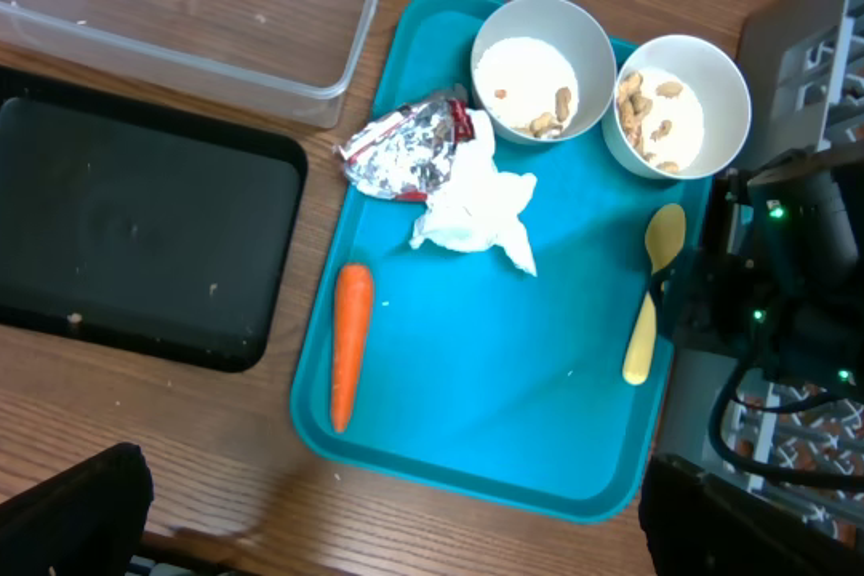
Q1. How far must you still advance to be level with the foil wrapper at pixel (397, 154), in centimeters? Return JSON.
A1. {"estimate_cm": 35}

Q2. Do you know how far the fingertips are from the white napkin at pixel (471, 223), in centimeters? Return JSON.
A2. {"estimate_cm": 33}

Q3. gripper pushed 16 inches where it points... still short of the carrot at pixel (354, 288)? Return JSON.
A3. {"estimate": false}

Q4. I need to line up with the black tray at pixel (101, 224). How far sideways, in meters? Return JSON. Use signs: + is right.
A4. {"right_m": -0.24}

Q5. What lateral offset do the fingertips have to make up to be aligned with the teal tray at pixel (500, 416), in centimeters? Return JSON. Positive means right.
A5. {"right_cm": 9}

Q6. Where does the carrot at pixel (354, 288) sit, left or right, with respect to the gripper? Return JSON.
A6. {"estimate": "left"}

